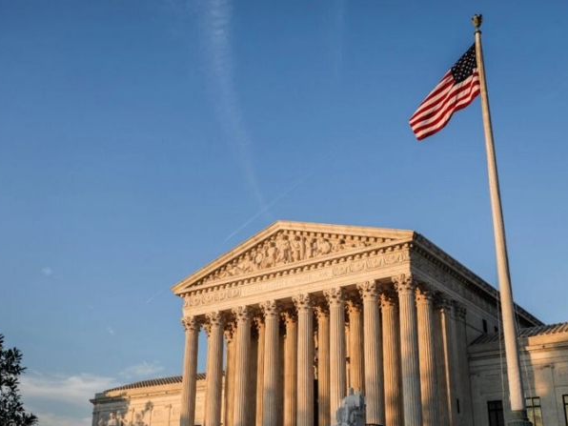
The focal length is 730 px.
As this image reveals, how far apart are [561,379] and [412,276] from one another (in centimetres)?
1190

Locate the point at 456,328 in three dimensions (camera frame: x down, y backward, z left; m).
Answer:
(7.67, -48.17, -11.44)

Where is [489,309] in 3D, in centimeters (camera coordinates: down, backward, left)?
(729, -5476, -1553)

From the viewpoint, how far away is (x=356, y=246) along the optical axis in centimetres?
4675

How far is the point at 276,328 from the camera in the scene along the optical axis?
49.5 meters

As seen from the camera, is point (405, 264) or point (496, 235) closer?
point (496, 235)

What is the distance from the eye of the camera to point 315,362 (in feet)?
172

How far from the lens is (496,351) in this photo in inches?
1889

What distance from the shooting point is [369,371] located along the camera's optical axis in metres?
43.4

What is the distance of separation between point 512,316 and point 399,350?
25732 millimetres

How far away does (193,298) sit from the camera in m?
54.3

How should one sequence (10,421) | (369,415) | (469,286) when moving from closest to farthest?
(10,421) → (369,415) → (469,286)

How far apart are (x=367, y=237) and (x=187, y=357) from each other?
56.1 ft

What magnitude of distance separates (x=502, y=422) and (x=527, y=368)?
3.85 meters

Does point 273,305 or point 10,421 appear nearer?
point 10,421

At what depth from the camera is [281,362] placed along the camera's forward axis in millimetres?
53158

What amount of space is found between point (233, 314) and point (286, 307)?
4.33 m

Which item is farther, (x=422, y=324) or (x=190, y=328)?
(x=190, y=328)

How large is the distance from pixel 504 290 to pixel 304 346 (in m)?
26.5

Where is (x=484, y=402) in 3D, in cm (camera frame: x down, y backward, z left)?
(1245, -4753, -1317)

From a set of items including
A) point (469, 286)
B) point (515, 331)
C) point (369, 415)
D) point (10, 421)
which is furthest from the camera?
point (469, 286)

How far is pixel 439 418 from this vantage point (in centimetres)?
4284

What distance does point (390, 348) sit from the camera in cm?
4642
